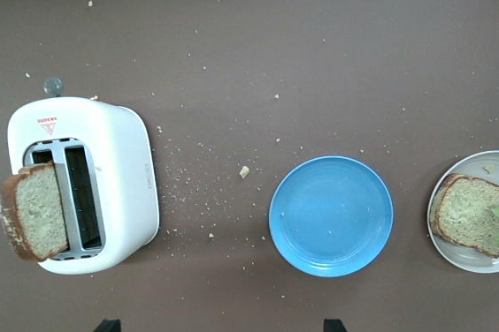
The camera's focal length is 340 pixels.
<question>Should a stitched panorama frame go on the right or left edge to reveal more space on the side of the gripper opposite the toaster?
1. left
2. right</question>
<answer>2</answer>
<question>Which direction, left or right, in the camera's frame, would you tell someone to slide the toaster so it sits level with the gripper side to side?
1. left
2. right</question>
<answer>2</answer>
